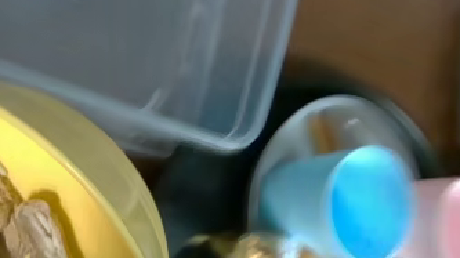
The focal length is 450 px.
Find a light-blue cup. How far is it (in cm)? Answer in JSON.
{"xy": [341, 211], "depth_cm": 31.1}
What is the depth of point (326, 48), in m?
0.40
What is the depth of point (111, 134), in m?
0.30
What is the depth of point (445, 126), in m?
0.48
